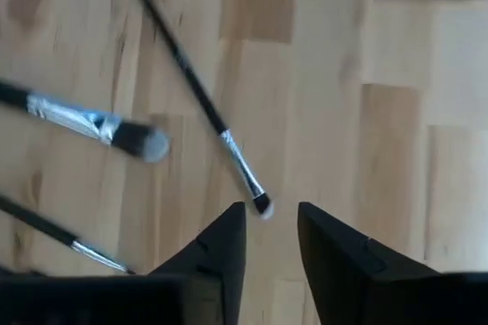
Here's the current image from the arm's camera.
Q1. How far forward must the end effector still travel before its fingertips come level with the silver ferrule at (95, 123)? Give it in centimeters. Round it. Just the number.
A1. 6

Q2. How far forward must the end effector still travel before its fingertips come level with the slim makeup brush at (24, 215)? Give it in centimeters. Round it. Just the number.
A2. 4

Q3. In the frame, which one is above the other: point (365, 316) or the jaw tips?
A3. the jaw tips

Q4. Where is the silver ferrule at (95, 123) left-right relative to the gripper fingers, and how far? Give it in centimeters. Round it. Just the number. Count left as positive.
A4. 9

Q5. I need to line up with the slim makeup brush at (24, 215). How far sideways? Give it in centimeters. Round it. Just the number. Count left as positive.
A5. 13

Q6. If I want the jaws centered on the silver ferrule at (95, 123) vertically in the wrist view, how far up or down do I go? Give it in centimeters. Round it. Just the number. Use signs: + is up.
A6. 2

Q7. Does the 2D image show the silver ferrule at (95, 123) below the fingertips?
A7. no

